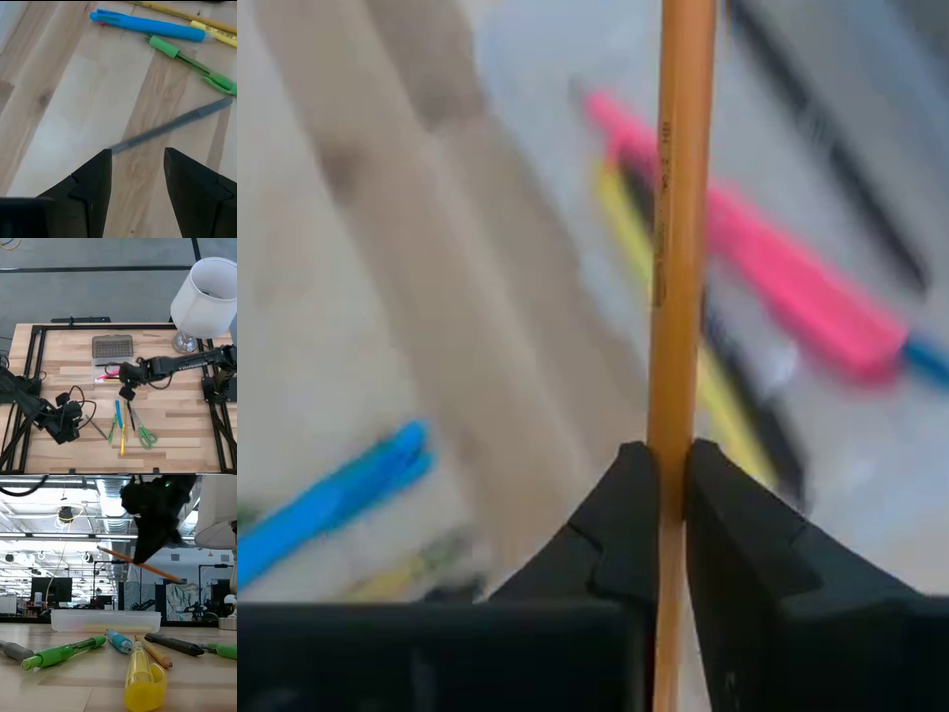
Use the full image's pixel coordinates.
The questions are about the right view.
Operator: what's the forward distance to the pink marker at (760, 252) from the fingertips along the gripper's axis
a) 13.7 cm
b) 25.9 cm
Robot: a) 13.7 cm
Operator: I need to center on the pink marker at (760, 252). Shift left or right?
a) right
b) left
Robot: a) right
